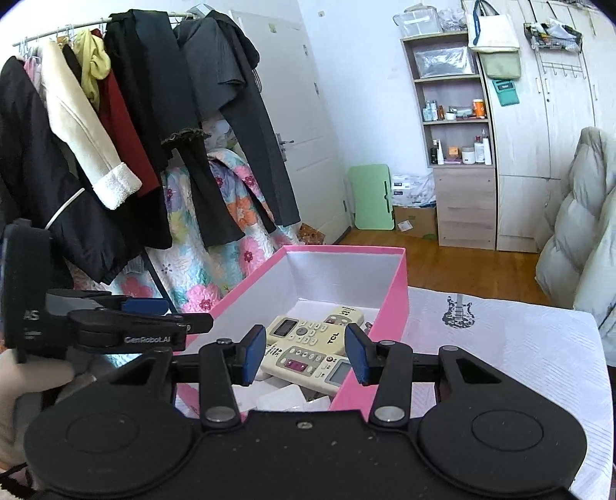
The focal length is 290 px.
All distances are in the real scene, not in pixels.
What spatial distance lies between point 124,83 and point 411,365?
898 mm

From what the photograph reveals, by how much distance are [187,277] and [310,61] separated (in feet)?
6.762

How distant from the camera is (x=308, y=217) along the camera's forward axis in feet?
6.864

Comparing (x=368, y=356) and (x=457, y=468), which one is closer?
(x=457, y=468)

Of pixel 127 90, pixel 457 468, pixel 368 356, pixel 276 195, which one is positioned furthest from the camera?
pixel 276 195

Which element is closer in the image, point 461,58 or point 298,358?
point 298,358

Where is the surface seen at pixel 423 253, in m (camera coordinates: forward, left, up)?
(1.958, -0.845, 0.097)

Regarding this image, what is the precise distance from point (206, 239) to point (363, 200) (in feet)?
5.766

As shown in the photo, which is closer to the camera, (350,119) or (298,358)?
(298,358)

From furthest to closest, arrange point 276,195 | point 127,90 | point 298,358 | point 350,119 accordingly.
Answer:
1. point 350,119
2. point 276,195
3. point 127,90
4. point 298,358

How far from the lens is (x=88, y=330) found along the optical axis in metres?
0.138

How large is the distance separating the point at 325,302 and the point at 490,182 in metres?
1.688

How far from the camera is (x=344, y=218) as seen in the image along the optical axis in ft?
8.312

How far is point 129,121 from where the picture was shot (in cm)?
59.0

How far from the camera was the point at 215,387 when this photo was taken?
0.068m

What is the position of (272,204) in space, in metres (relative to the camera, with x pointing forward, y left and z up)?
(1.108, 0.135, 0.244)

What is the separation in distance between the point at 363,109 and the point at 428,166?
2.300 ft

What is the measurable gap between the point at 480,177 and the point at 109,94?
1.964 meters

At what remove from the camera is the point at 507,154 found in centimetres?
137.7

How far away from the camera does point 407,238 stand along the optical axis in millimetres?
2220

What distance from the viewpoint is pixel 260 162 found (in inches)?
40.35

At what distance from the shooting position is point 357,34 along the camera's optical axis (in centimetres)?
166.2

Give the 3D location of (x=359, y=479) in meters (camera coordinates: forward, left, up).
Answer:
(0.040, -0.009, -0.037)
